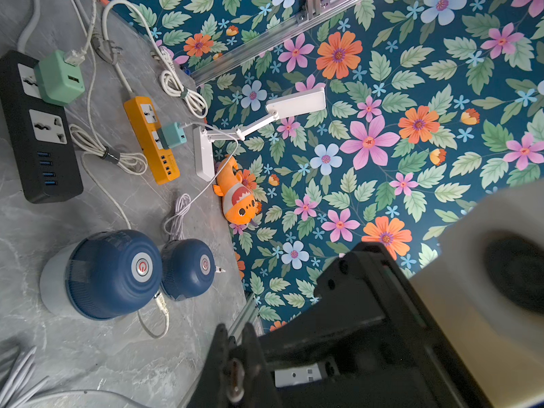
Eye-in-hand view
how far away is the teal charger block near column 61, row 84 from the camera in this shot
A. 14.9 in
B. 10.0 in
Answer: B.
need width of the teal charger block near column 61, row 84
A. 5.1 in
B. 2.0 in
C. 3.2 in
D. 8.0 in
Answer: B.
